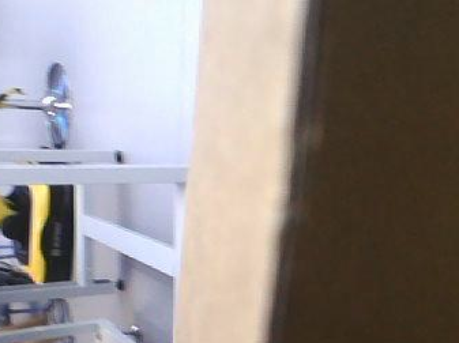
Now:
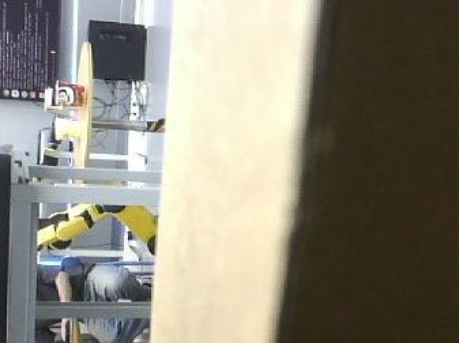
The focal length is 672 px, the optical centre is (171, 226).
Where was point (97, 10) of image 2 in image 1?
out of view
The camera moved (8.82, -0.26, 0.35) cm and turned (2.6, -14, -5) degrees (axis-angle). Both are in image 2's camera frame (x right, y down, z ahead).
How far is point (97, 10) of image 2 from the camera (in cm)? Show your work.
Same point in image 1: out of view, so can't triangulate
Estimated depth ≈ 415.6 cm
